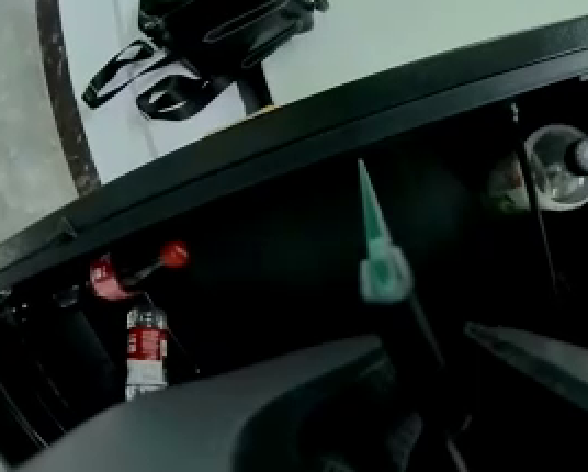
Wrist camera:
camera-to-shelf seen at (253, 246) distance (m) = 0.576
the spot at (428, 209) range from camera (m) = 0.471
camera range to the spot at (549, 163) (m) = 0.214
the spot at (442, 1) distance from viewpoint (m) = 0.629
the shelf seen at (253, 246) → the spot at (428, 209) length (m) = 0.290
